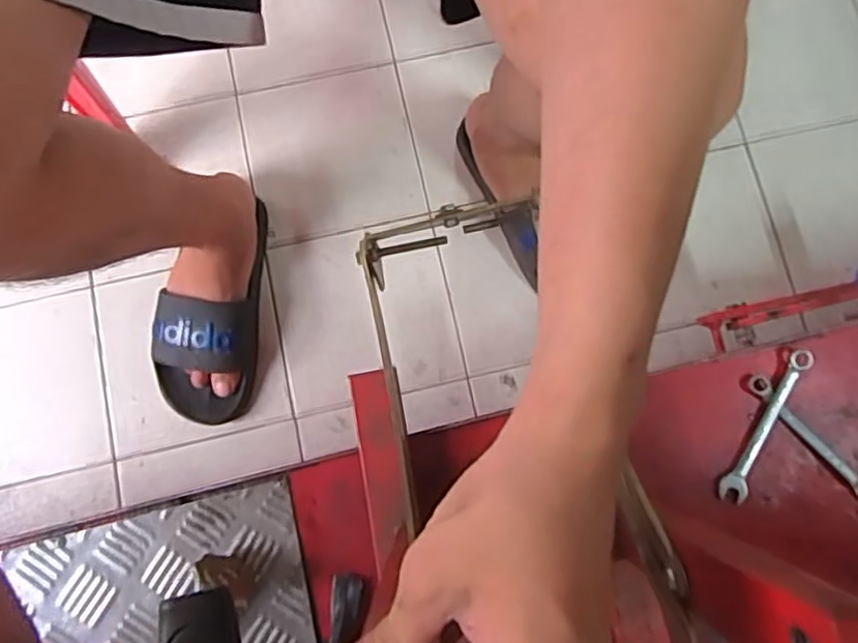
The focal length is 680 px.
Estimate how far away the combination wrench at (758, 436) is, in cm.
59.5
